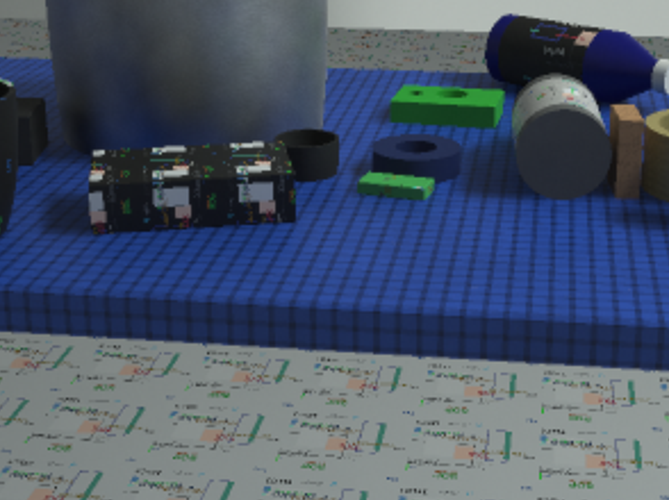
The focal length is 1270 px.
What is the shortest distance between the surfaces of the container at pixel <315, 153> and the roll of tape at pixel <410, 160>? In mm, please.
24 mm
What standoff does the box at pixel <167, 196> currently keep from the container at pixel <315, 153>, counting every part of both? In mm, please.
13 mm
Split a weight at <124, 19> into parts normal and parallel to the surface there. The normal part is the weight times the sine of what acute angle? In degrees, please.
0°
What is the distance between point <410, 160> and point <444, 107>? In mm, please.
159 mm
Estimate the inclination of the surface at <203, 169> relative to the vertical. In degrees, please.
88°
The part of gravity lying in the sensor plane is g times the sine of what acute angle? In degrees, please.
68°
